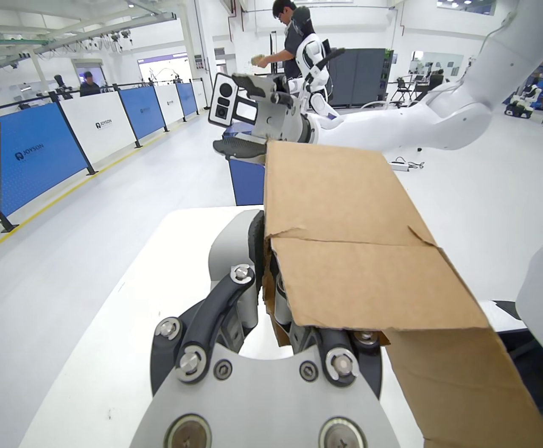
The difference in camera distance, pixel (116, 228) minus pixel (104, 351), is 1.46 metres.
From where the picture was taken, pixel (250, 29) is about 6.92 metres away.
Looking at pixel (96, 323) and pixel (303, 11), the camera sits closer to pixel (96, 323).
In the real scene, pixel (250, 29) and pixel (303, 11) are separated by 7.46 metres, point to point.
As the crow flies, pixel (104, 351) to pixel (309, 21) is 2.66 metres.
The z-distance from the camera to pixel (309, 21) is 1.75 metres.
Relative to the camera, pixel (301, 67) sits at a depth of 1.95 metres.
